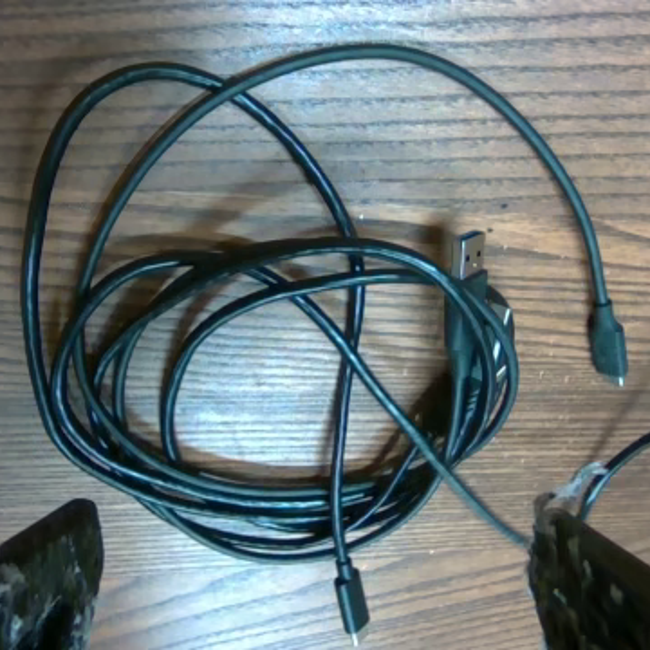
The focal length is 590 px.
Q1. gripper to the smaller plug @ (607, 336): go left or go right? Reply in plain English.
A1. Right, no doubt.

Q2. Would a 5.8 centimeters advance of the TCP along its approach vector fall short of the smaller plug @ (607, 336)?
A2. yes

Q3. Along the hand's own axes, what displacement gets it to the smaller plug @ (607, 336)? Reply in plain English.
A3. Move the gripper 11.0 centimeters to the right, 3.1 centimeters down and 13.1 centimeters forward.

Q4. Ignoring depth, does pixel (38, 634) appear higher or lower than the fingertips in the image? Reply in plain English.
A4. In the image, pixel (38, 634) appears lower than the fingertips.

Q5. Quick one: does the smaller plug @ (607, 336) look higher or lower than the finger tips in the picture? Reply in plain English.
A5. The smaller plug @ (607, 336) is higher in the picture.

